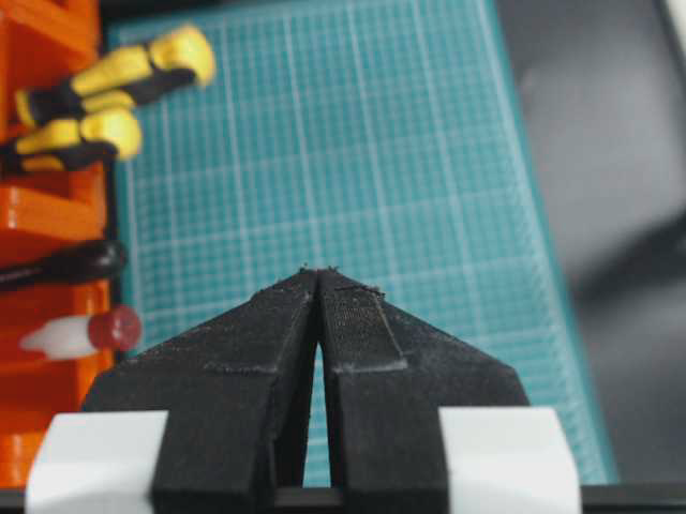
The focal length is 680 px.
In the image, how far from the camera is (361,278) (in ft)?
1.545

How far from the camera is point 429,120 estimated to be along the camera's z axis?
502 millimetres

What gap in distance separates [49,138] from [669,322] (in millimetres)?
394

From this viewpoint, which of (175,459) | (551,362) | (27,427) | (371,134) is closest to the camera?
(175,459)

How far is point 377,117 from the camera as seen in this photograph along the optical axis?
1.659 feet

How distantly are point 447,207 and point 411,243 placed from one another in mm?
37

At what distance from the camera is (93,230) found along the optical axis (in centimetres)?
32.8

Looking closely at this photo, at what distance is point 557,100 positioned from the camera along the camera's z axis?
50.4 centimetres

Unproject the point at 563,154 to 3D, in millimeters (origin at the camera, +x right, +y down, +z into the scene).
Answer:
(168, -71, 490)

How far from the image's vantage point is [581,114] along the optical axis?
0.500 m

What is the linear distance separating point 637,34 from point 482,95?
132mm

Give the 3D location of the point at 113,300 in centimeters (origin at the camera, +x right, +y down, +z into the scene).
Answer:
(-15.4, 3.4, 48.3)

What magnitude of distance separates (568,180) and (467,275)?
0.337 ft

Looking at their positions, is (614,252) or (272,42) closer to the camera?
(614,252)

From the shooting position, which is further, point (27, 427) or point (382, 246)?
point (382, 246)

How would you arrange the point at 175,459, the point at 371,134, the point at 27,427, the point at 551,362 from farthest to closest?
the point at 371,134
the point at 551,362
the point at 27,427
the point at 175,459

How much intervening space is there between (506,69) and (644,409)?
0.260 m

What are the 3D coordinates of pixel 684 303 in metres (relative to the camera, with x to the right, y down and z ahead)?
(0.237, 0.034, 0.455)

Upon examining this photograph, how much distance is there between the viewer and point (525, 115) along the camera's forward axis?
501mm

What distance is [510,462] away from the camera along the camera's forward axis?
2.57 inches

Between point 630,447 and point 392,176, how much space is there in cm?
23.9

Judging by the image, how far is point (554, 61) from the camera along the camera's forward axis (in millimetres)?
514
